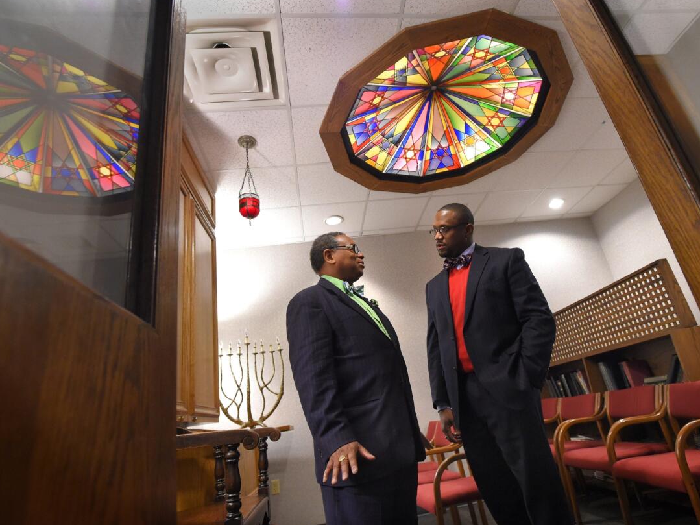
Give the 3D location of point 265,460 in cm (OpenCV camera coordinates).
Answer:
(-46, 107, 231)

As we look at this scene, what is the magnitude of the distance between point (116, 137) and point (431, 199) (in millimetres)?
4016

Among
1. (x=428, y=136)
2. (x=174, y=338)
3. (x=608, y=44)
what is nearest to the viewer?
(x=174, y=338)

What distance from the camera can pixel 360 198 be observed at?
13.8 feet

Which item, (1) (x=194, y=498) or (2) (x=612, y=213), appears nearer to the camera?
(1) (x=194, y=498)

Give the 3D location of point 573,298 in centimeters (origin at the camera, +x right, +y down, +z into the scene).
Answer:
(259, 41, 489)

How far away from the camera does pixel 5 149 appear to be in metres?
0.35

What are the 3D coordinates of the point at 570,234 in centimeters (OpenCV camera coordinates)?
(271, -34, 519)

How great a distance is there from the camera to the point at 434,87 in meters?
3.11

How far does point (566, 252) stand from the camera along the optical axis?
16.8 feet

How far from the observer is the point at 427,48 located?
2.71 meters

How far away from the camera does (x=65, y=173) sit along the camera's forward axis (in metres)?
0.44

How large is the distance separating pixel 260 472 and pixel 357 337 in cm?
137

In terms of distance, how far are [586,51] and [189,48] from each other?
2.11 metres

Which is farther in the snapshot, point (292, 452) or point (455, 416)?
point (292, 452)

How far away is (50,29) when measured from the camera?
0.45 m

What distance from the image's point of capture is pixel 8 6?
36 centimetres

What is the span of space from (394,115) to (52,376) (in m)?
3.29

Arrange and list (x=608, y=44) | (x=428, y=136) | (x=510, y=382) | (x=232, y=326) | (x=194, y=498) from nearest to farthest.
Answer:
(x=608, y=44) < (x=510, y=382) < (x=194, y=498) < (x=428, y=136) < (x=232, y=326)

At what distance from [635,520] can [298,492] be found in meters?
2.73

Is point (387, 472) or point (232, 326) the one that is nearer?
point (387, 472)

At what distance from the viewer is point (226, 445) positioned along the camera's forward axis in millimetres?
1711

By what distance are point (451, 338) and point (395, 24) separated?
181 cm
